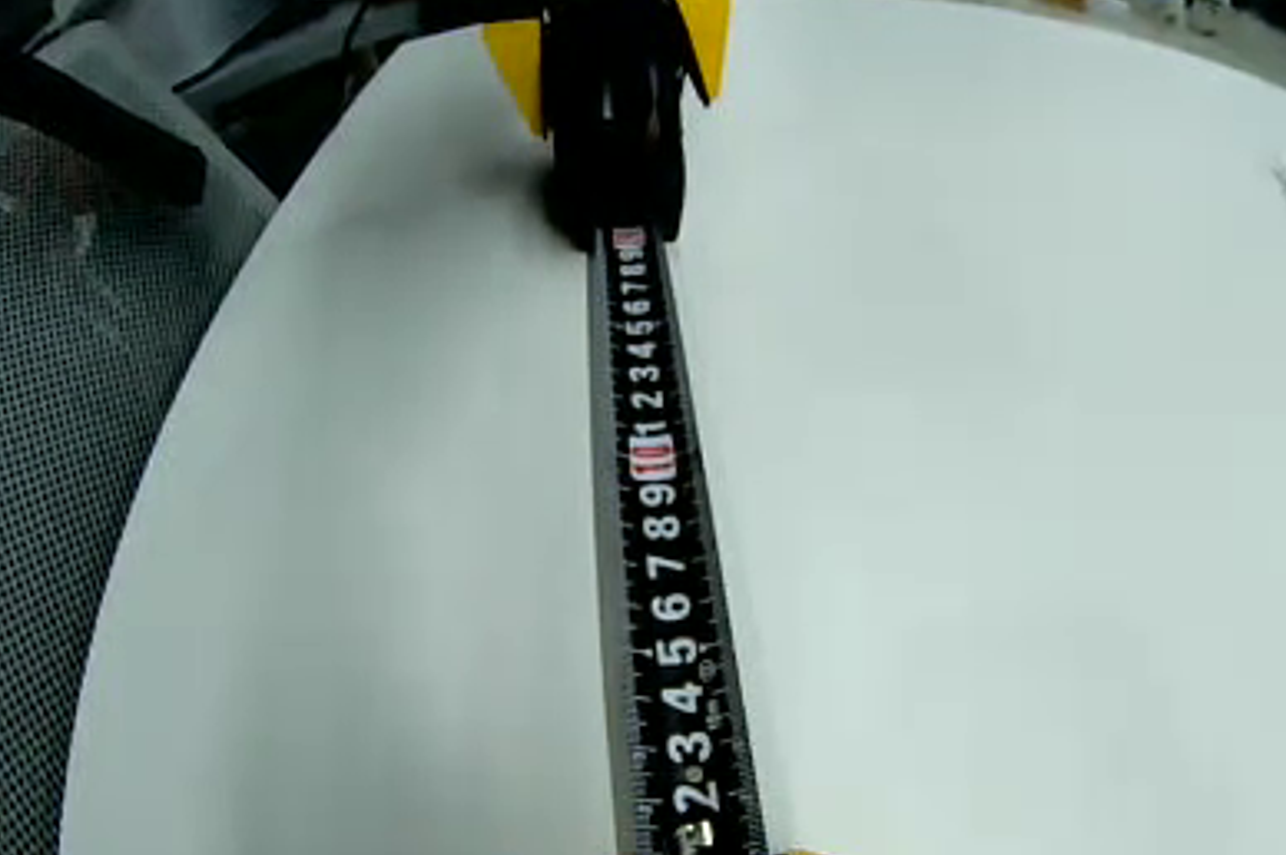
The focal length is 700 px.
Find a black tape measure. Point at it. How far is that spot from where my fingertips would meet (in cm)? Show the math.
Where the fingertips would meet: at (733, 834), depth: about 12.5 cm
Black tape measure: at (697, 846), depth: about 11.6 cm
Forward = object depth - fingertip depth = 11.6 - 12.5 = -0.9 cm
Right of the fingertips: about -0.7 cm
Down from the fingertips: about -0.2 cm
Distance = sqrt(forward^2 + right^2 + down^2) = sqrt((-0.9)^2 + (-0.7)^2 + (-0.2)^2) = 1.2 cm
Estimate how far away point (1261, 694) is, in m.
0.129
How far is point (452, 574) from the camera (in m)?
0.154
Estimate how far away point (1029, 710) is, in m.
0.133
